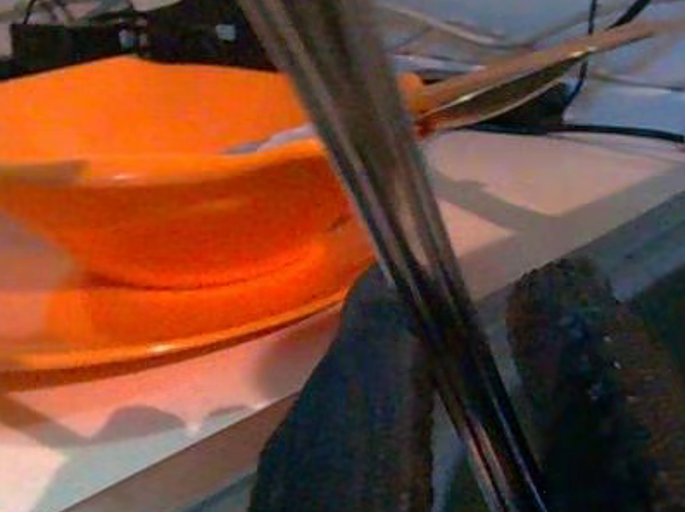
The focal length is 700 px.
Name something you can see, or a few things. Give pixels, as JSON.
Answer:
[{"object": "long metal utensil", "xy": [389, 190]}]

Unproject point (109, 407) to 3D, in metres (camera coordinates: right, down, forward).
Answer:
(-0.061, 0.040, 0.190)

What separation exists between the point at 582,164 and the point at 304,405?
0.39 meters

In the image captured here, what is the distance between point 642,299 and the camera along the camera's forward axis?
10.58 inches

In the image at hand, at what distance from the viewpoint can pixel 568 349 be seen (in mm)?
74

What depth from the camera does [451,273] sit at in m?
0.08

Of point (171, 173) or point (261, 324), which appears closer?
point (171, 173)

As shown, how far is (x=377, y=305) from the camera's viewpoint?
8.3 cm

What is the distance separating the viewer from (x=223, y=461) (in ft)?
0.54

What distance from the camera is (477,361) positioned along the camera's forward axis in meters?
0.08

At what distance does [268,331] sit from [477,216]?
5.86 inches

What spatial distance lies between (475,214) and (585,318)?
0.27 metres

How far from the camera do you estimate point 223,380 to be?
0.20 metres

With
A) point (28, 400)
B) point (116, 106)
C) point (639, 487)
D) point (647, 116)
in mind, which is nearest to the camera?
point (639, 487)

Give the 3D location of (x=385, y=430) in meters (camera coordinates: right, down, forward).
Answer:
(0.004, 0.016, 0.064)

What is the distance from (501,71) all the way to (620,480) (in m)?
0.17

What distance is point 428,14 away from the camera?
23.05 inches

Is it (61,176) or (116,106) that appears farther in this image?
(116,106)
